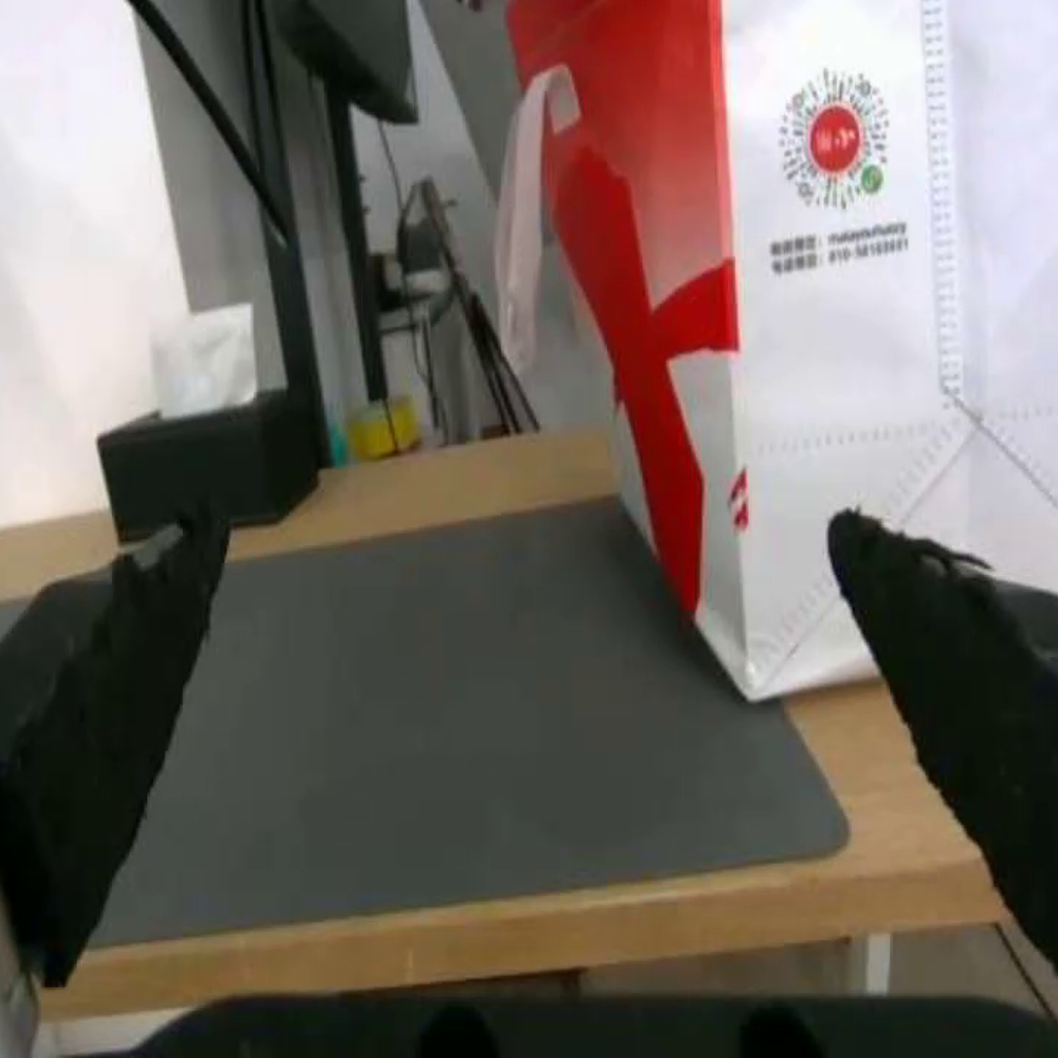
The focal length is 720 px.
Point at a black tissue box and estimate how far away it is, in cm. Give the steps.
Location: (246, 459)
Endpoints: (107, 488), (316, 448)
Span in pixels = sqrt((316 - 107)^2 + (488 - 448)^2) = 213 px
True span ≈ 23.0 cm
Depth = focal length * true span / span in pixels = 720 * 23.0 / 213 = 77.7 cm
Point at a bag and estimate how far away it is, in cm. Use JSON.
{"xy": [871, 260], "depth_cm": 31.6}
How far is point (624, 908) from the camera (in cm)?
28.9
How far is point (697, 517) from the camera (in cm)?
36.3
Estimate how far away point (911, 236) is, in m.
0.313
